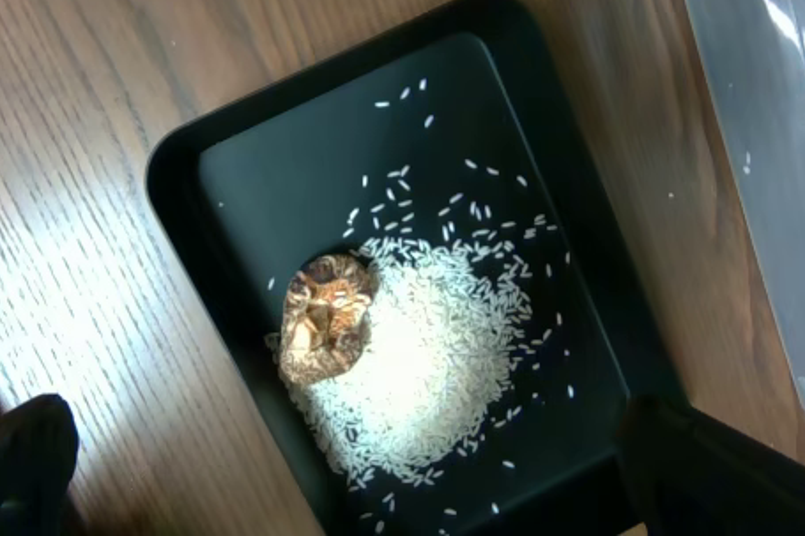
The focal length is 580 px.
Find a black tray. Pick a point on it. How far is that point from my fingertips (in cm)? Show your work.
Where the fingertips would meet: pixel (341, 422), depth: about 9.5 cm
Black tray: pixel (259, 170), depth: about 28.5 cm
Forward = object depth - fingertip depth = 28.5 - 9.5 = 19.0 cm
Right of the fingertips: about -4.2 cm
Down from the fingertips: about -5.8 cm
Total distance = sqrt(forward^2 + right^2 + down^2) = sqrt(19.0^2 + (-4.2)^2 + (-5.8)^2) = 20.3 cm
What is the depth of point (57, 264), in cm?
28.2
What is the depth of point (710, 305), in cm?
32.3
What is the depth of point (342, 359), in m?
0.28
